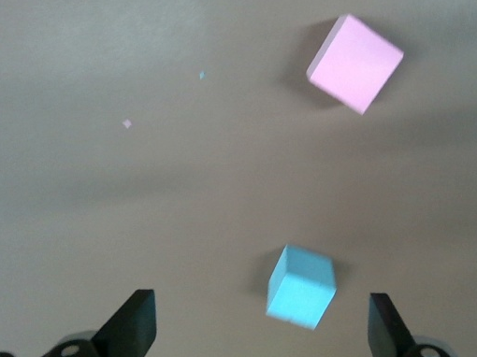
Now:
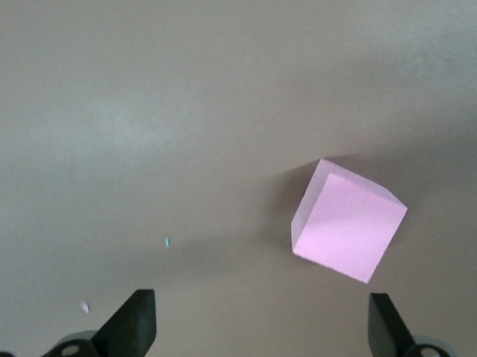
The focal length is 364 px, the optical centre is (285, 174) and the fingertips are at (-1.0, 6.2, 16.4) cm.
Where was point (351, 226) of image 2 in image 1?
[357, 62]
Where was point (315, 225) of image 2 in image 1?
[329, 59]
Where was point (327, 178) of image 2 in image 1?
[344, 22]
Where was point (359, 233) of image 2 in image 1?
[363, 69]
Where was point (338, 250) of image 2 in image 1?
[344, 81]
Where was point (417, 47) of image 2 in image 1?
out of view
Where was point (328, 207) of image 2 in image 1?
[342, 45]
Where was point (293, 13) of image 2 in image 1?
out of view
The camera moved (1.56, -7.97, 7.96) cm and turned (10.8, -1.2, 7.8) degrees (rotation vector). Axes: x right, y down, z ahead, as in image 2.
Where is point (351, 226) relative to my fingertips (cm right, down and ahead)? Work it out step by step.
In image 1: (357, 62)
Lens distortion: small
Corrected for the turn = (357, 62) rotated by (-10.8, 1.2, -7.8) degrees = (351, 125)
Disparity in y = 125 - 226 = -101 px
Pixels from centre = 125 - 174 = -49 px
Depth = (focal length * move down - pixels from centre * move ahead) / disparity = (364 * (-7.97) - (-49) * 7.96) / (-101) = (-2901.08 - (-390.04)) / (-101) = -2511.04 / (-101) = 24.9 cm
Right of the camera = (x - centre x) * depth / focal length = (351 - 285) * 24.9 / 364 = 4.5 cm
Down from the camera = (y - centre y) * depth / focal length = (226 - 174) * 24.9 / 364 = 3.6 cm
Offset = (right, down, depth) - fingertips = (4.5, 3.6, 24.9) - (-1.0, 6.2, 16.4) = (5.5, -2.6, 8.5) cm
Between the fingers? no
